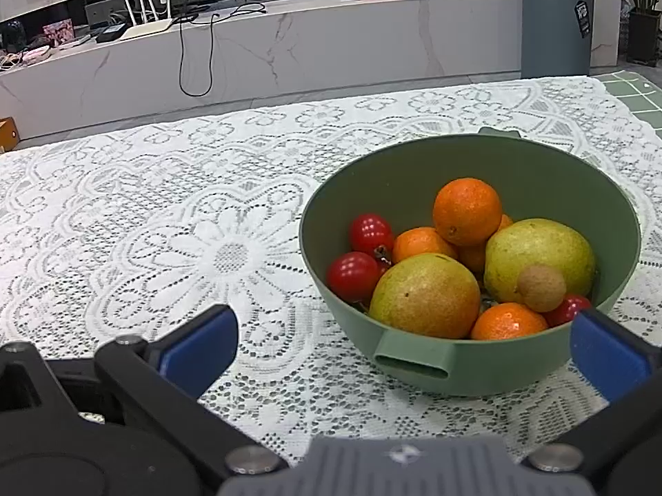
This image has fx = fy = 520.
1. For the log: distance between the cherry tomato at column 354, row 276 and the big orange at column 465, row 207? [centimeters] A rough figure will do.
8 centimeters
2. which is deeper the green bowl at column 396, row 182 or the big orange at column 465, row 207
the green bowl
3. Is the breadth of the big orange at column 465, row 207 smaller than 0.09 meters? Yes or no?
yes
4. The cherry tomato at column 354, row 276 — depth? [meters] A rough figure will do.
0.31 meters
